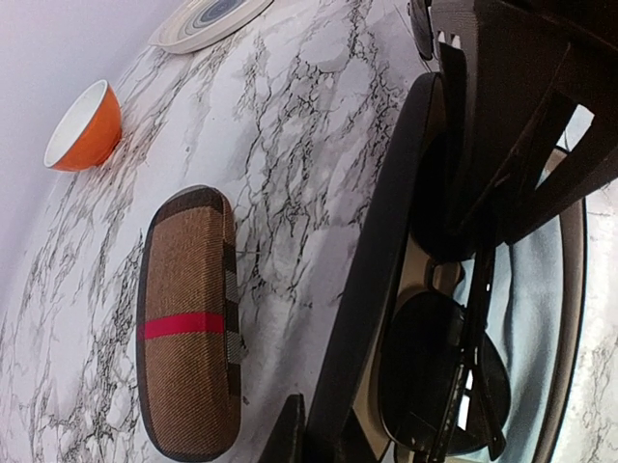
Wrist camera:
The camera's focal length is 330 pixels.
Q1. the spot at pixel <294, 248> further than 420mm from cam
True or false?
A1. False.

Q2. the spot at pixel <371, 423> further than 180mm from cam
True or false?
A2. False.

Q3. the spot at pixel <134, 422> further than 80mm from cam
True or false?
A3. True.

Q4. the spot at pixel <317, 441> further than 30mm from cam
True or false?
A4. True.

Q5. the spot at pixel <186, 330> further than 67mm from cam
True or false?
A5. True.

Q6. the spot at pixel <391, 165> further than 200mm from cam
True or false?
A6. False.

